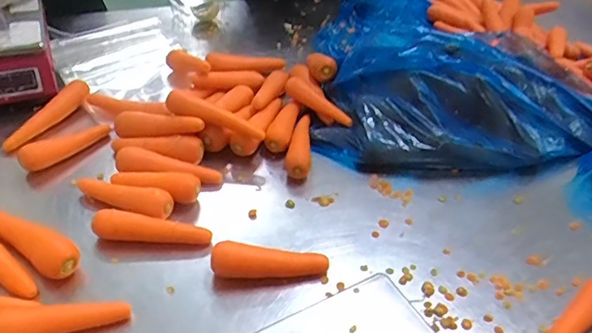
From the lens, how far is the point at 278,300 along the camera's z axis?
2.174ft

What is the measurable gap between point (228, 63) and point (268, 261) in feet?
1.615

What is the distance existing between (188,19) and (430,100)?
0.631 meters

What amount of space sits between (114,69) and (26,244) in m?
0.503

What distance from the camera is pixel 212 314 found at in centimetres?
63.9

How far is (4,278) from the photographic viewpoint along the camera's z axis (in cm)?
63.3

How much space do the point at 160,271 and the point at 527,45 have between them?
0.790 m

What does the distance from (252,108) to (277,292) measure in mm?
372

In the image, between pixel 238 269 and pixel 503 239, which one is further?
pixel 503 239

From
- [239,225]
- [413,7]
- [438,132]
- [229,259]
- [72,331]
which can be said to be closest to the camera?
[72,331]

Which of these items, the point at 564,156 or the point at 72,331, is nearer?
the point at 72,331

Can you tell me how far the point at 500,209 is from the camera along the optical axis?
0.818m

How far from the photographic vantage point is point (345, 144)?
0.875 meters

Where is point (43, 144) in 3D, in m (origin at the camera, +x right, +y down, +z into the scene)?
(-0.396, -0.035, 0.803)

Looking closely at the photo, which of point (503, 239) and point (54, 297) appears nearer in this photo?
point (54, 297)

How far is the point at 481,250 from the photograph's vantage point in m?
0.743

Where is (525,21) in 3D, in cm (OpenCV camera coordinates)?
(55.6, -35.1, 124.3)

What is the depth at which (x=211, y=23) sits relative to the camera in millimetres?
1230

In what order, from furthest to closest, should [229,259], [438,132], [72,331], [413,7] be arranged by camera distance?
[413,7], [438,132], [229,259], [72,331]

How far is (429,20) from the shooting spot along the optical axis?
137.0 cm

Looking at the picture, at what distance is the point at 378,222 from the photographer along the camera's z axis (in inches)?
30.32

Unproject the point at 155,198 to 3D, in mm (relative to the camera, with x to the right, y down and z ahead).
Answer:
(-204, 46, 743)

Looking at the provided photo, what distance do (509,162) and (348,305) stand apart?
0.484m
